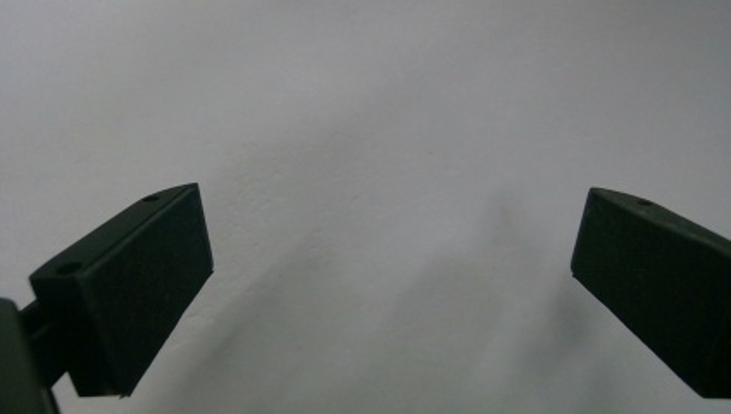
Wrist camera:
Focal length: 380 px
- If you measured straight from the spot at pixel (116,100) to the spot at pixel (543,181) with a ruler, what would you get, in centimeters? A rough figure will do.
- 18 centimeters
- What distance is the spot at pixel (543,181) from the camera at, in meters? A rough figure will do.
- 0.13 meters
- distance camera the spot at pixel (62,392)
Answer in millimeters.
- 96 millimeters
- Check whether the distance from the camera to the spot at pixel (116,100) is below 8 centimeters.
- no
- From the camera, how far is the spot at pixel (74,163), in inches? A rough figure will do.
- 6 inches
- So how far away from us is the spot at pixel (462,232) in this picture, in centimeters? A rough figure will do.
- 13 centimeters
